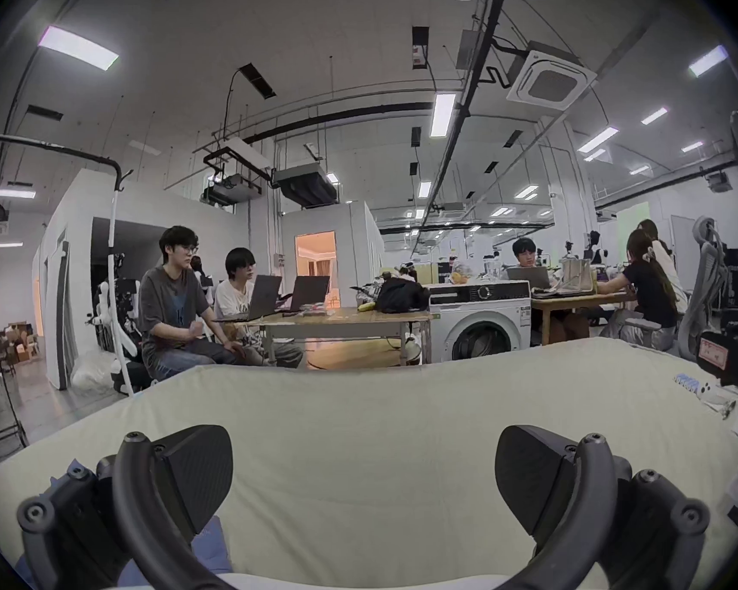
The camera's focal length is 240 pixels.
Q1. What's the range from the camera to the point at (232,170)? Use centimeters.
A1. ~472.9 cm

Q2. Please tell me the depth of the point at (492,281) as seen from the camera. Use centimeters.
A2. ~122.0 cm

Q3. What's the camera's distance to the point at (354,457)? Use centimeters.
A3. ~37.5 cm

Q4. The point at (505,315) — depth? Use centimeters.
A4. ~118.5 cm

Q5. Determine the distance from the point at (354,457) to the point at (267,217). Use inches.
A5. ~249.2 in

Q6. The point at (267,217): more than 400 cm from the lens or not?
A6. yes

